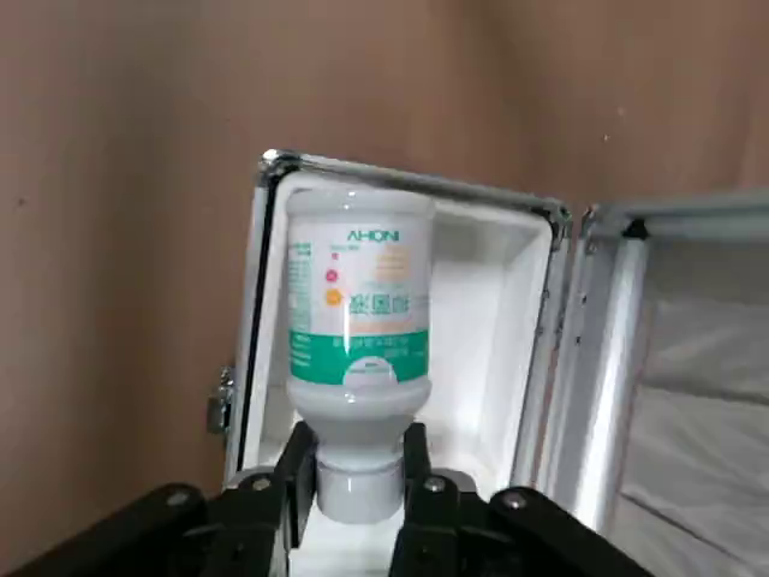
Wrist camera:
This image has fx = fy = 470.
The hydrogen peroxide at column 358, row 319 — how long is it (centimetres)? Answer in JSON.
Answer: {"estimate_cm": 9.7}
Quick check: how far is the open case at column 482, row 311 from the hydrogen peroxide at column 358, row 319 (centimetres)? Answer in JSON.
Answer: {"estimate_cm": 16.7}
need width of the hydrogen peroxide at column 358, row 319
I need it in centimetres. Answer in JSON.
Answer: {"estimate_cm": 4.1}
